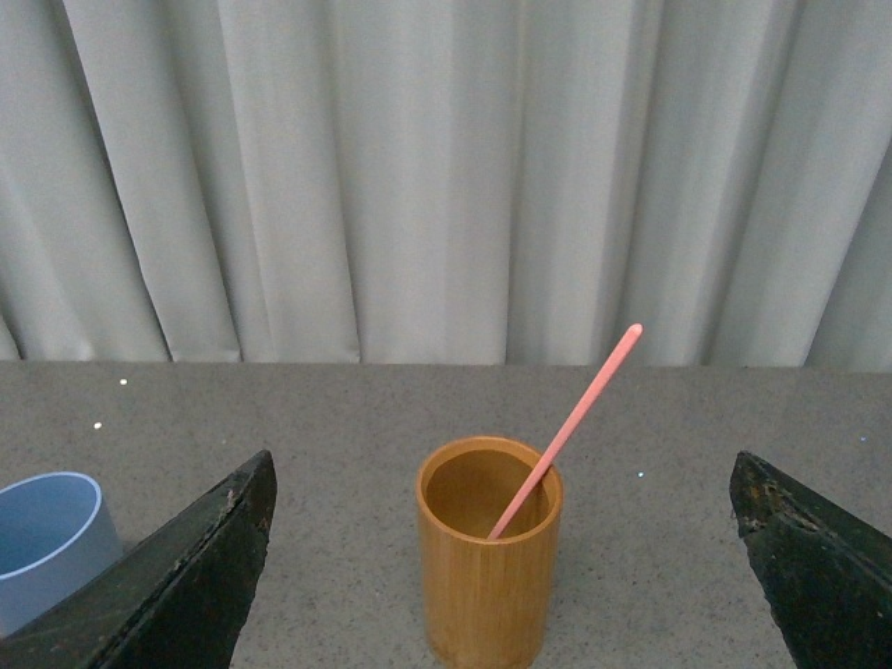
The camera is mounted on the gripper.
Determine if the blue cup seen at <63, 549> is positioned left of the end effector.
Yes
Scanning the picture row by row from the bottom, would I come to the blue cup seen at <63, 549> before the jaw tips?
Yes
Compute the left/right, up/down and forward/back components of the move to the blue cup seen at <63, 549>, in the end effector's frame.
Left 222 millimeters; down 184 millimeters; forward 130 millimeters
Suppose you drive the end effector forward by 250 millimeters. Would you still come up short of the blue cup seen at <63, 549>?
No
